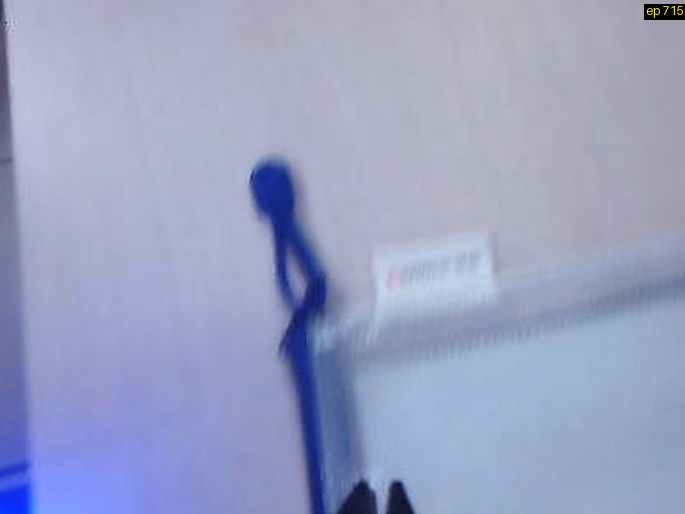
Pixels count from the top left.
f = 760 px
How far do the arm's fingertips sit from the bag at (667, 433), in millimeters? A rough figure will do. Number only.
168
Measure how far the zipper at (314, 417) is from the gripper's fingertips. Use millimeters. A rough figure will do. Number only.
172
